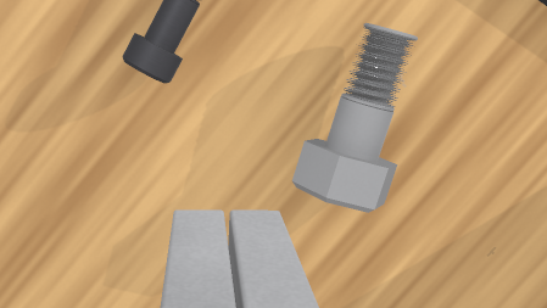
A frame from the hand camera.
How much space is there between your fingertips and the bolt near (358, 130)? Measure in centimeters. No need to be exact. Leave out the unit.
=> 11
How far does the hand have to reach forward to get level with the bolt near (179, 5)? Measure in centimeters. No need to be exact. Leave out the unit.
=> 11
